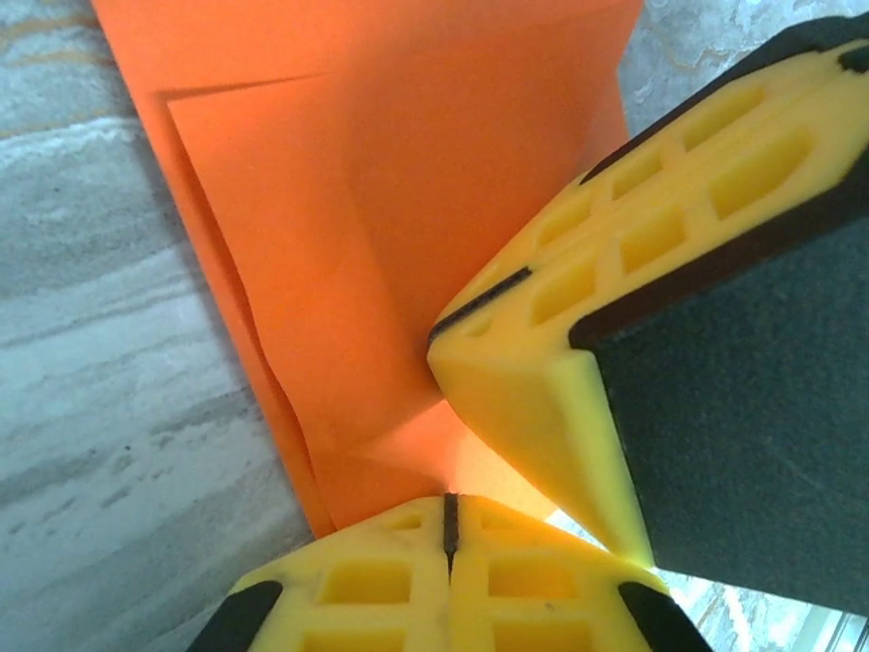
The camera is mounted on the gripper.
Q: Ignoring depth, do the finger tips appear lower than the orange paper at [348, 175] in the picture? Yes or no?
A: Yes.
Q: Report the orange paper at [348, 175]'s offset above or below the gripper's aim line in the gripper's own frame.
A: Up by 5.8 cm.
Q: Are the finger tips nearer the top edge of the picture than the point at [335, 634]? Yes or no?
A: Yes.
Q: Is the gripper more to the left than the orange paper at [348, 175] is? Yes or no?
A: No.
